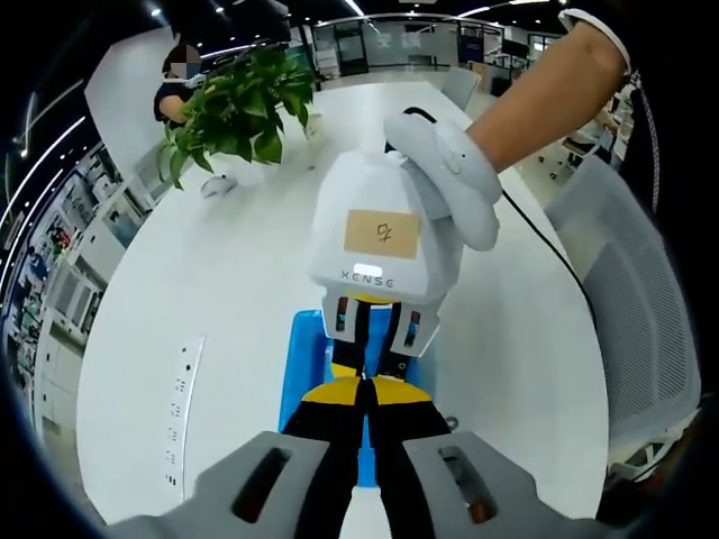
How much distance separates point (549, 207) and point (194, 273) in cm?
68.8

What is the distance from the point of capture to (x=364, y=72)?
452.8cm

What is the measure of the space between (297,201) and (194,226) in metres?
0.29

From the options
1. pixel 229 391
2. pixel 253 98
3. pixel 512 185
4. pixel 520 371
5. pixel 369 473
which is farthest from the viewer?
pixel 512 185

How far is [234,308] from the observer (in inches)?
12.27

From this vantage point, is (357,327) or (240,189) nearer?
(357,327)

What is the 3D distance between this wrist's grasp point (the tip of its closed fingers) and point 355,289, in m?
0.06

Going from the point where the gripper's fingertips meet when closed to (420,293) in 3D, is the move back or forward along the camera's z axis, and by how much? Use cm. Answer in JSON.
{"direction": "back", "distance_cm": 3.2}

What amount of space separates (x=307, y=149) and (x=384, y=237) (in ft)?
2.08

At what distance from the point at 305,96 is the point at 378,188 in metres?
0.45

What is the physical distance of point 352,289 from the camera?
0.293 feet

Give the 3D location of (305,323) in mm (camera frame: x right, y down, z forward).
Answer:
(-62, 56, 238)

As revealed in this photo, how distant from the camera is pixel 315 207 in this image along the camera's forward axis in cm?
42.4

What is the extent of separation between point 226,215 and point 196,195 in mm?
257

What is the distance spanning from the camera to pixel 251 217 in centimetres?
43.9

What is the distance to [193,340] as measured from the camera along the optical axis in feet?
0.93

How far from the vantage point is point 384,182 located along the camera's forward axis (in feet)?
0.27

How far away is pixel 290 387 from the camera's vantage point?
0.19m

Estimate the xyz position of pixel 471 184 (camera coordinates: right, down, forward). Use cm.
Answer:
(3.5, -2.8, 6.9)

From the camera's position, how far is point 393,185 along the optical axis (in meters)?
0.08

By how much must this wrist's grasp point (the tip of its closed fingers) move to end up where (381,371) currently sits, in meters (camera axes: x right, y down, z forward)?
(0.009, 0.017, 0.051)

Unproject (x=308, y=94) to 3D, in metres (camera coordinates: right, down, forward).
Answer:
(-0.114, -0.356, 0.375)

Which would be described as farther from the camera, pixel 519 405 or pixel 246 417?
pixel 246 417

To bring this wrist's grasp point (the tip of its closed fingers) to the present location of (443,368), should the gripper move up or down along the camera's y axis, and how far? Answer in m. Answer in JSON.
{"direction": "down", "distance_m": 0.048}

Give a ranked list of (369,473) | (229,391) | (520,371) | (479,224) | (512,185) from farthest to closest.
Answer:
(512,185) > (229,391) > (520,371) > (369,473) > (479,224)

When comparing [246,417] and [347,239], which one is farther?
[246,417]

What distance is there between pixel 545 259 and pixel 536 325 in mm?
118
